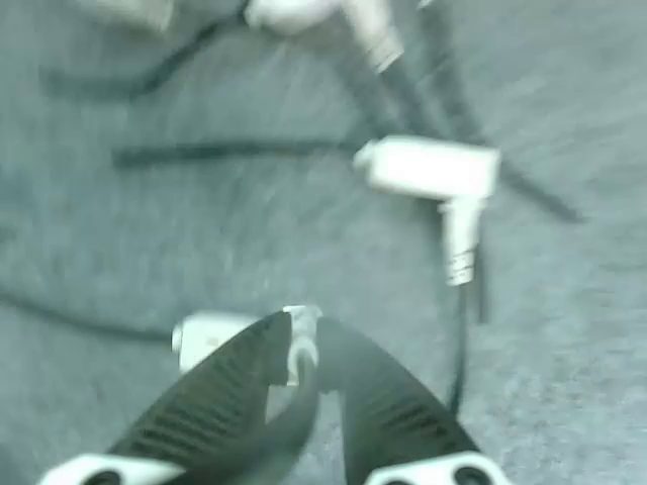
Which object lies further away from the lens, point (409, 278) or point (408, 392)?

point (409, 278)

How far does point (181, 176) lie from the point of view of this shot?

238 millimetres

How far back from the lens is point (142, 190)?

242 millimetres

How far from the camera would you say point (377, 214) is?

225 millimetres

